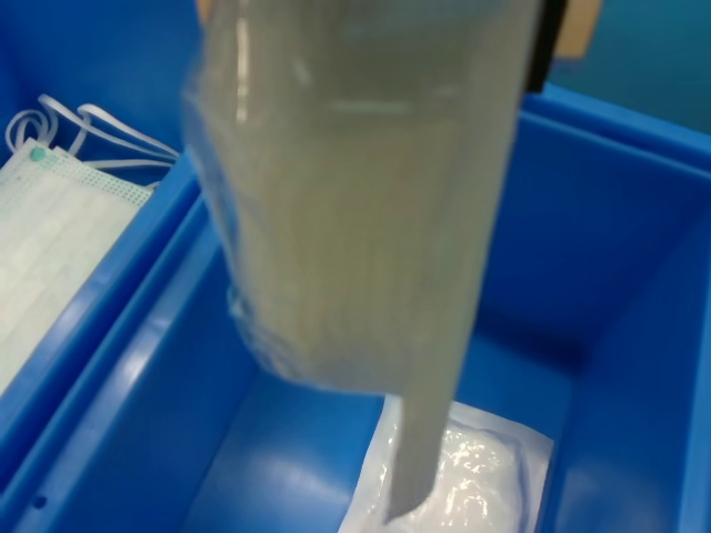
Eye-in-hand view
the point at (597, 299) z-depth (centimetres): 27.8
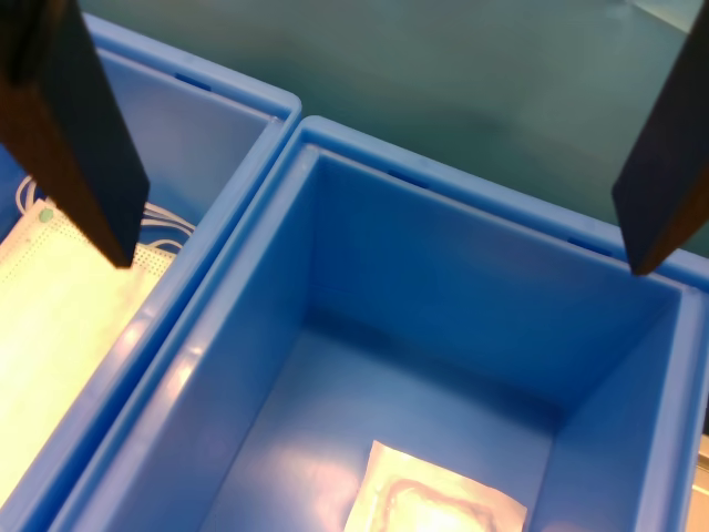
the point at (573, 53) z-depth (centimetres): 36.8
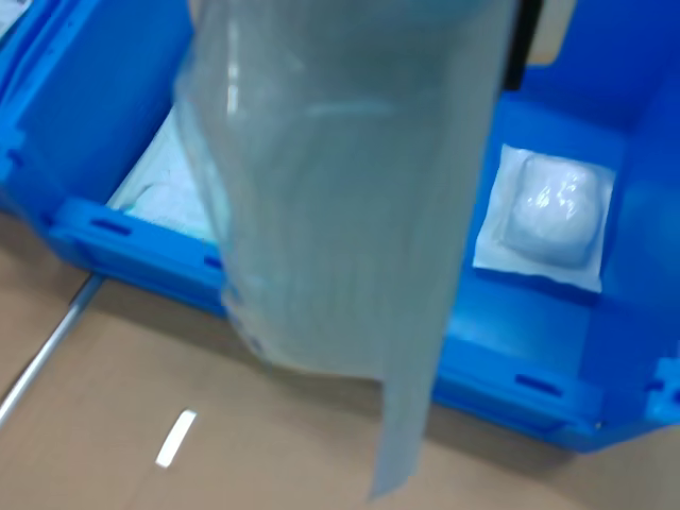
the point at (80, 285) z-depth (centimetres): 36.2
